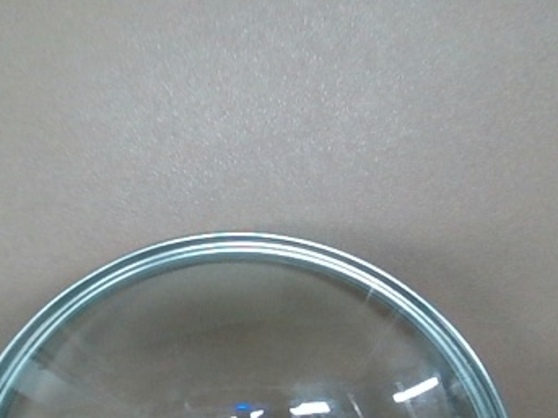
What depth would a depth sensor at the camera report for the lid at [230, 347]? No need to be exact.
=> Roughly 8 in.
I want to know how far the point at [492, 54] is from the camera. No need to be exact.
=> Roughly 8 in.
Camera distance of the point at [552, 306]? No need to be exact.
=> Roughly 8 in.
Estimate depth: the point at [189, 340]. No need to be exact.
=> Roughly 8 in.
Let me know the depth of the point at [109, 330]. No need to be exact.
=> Roughly 8 in.
i need the depth for the point at [39, 220]
No need to be exact.
=> Roughly 8 in.
What's the depth of the point at [140, 300] in this frame? No need to be exact.
=> Roughly 8 in.
Let me know the depth of the point at [420, 122]. No need to be exact.
=> Roughly 8 in.
